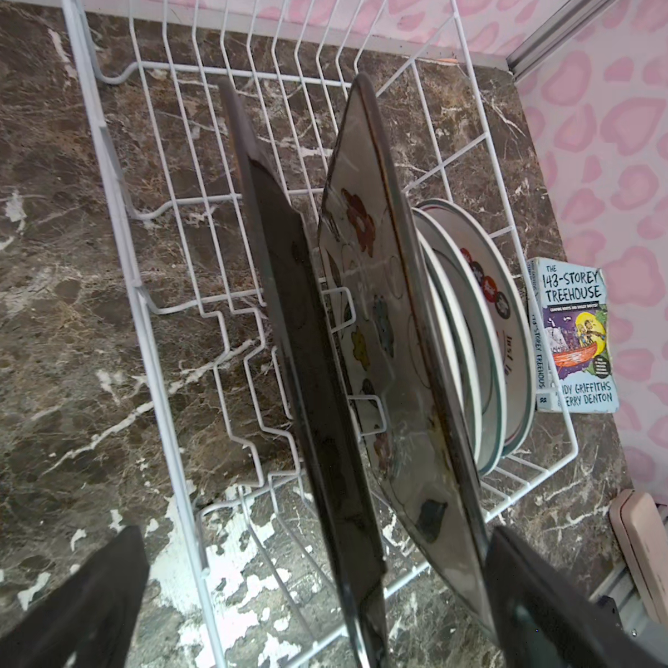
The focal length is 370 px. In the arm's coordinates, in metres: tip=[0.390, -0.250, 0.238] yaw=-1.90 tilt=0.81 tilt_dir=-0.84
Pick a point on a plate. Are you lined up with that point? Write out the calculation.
Plate: at (477, 246)
Where the gripper would land if lowered straight down: (175, 464)
Gap right in the picture ≈ 0.147 m
Gap up in the picture ≈ 0.129 m
Picture right, in the arm's axes = (cos(yaw), sin(yaw)) = (cos(-1.90), sin(-1.90)) = (-0.323, -0.946)
Picture up, in the arm's axes = (-sin(yaw), cos(yaw)) = (0.946, -0.323)
Move = gap right * picture right + gap up * picture up = 0.147 * (-0.323, -0.946) + 0.129 * (0.946, -0.323) = (0.075, -0.181) m
Target = tip + move = (0.390, -0.250) + (0.075, -0.181) = (0.465, -0.431) m
Length of the move = sqrt(0.075^2 + (-0.181)^2) = 0.196 m
Lined up (within 0.02 m)? 0.196 >= 0.02, so no
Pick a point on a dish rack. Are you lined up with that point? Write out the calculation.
Dish rack: at (288, 73)
Where the gripper would land if lowered straight down: (175, 464)
Gap right in the picture ≈ 0.088 m
Gap up in the picture ≈ 0.370 m
Picture right, in the arm's axes = (cos(yaw), sin(yaw)) = (cos(-1.90), sin(-1.90)) = (-0.323, -0.946)
Picture up, in the arm's axes = (-sin(yaw), cos(yaw)) = (0.946, -0.323)
Move = gap right * picture right + gap up * picture up = 0.088 * (-0.323, -0.946) + 0.370 * (0.946, -0.323) = (0.322, -0.203) m
Target = tip + move = (0.390, -0.250) + (0.322, -0.203) = (0.712, -0.453) m
Length of the move = sqrt(0.322^2 + (-0.203)^2) = 0.381 m
Lined up (within 0.02 m)? 0.381 >= 0.02, so no
